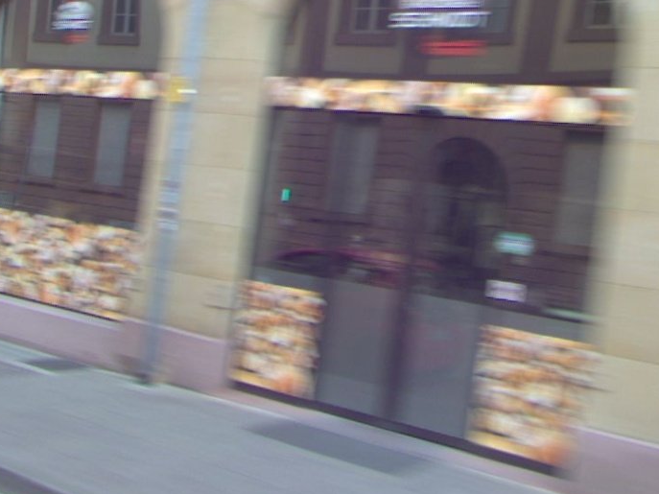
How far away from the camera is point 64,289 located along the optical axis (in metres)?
9.02

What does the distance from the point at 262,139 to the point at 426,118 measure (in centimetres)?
151

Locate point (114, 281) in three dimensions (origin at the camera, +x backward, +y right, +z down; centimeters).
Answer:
(-868, -196, 30)

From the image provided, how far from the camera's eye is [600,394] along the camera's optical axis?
19.4 ft

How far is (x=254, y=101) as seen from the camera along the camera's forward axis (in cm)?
767

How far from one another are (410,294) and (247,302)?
1500 millimetres

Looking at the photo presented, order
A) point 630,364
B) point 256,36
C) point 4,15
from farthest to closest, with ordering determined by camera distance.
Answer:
1. point 4,15
2. point 256,36
3. point 630,364

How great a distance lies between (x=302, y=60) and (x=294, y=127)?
55 cm

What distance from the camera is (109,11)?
461 inches

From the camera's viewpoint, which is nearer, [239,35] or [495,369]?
[495,369]

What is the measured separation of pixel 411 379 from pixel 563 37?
14.1 ft

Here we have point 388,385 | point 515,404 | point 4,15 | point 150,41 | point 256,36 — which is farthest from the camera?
point 150,41

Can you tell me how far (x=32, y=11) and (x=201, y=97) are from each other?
376cm

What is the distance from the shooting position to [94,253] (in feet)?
29.2

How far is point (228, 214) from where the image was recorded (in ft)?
25.3

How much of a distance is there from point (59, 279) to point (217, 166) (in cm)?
230

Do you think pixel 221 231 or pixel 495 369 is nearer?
pixel 495 369

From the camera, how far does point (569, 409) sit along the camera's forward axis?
6.21 m

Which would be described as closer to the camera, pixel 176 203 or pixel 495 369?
pixel 495 369

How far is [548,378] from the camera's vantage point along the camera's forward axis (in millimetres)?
6328

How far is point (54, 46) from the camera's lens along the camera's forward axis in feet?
38.0

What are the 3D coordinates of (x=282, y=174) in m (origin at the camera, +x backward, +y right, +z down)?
(-8.10, -0.40, -0.61)

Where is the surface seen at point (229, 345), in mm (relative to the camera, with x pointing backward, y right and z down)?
(-7732, -809, 769)
